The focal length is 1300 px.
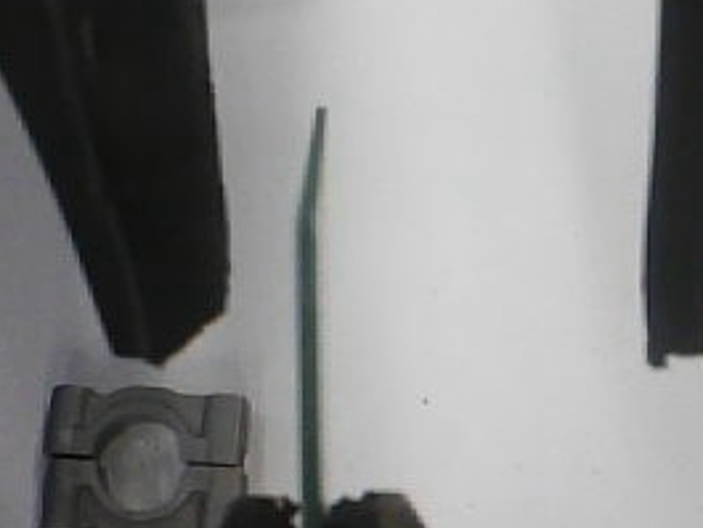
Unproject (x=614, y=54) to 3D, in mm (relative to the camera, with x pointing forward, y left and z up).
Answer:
(377, -75, 60)

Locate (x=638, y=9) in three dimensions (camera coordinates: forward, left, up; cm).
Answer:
(38.2, -8.3, 7.4)

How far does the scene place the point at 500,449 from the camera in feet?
1.111

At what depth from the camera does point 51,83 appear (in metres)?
0.121

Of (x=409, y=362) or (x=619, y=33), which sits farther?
(x=619, y=33)

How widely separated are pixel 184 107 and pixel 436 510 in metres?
0.220

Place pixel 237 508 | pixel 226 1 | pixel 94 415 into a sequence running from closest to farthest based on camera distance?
pixel 237 508, pixel 94 415, pixel 226 1

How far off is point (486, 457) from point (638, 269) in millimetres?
66

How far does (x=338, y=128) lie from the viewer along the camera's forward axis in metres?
0.374

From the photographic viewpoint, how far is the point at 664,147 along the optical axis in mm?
116

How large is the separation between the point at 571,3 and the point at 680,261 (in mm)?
276

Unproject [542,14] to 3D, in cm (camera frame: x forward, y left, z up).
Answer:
(38.3, -5.6, 7.3)

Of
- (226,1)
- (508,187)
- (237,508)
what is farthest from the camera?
(226,1)

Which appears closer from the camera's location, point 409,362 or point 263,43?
point 409,362

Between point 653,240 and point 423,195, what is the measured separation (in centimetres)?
24.6

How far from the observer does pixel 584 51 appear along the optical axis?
0.378m

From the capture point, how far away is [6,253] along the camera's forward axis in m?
0.365

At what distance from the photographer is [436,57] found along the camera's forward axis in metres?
0.380

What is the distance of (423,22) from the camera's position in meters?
0.384

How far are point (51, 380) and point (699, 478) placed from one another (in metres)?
0.172

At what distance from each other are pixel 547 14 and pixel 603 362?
0.106 meters

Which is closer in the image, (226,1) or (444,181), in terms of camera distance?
(444,181)

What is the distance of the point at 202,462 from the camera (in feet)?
1.085
